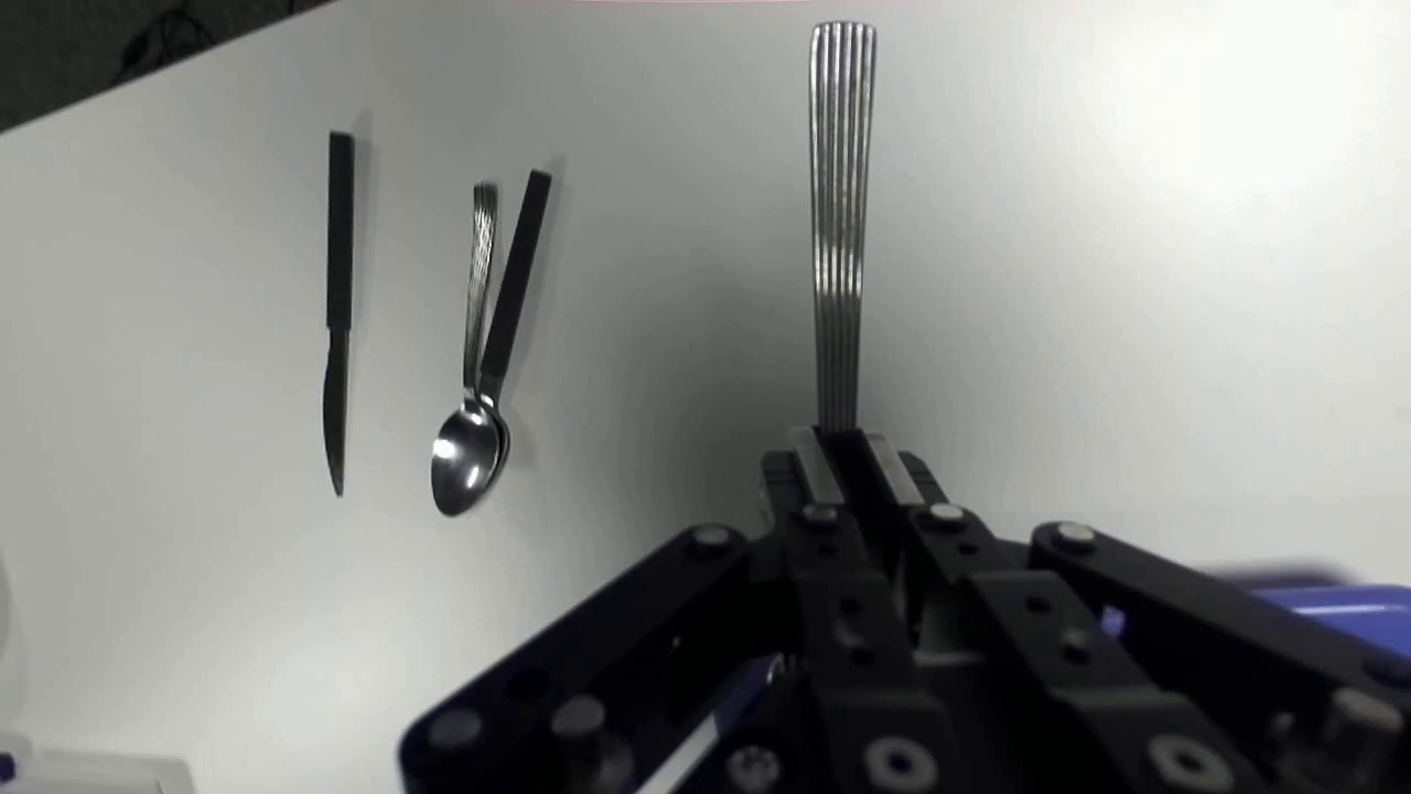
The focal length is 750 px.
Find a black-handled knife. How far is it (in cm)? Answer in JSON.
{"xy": [340, 141], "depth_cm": 41.5}
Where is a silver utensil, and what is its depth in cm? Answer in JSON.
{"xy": [844, 40], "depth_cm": 15.3}
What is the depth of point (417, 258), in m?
0.422
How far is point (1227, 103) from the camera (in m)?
0.288
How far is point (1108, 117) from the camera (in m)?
0.302
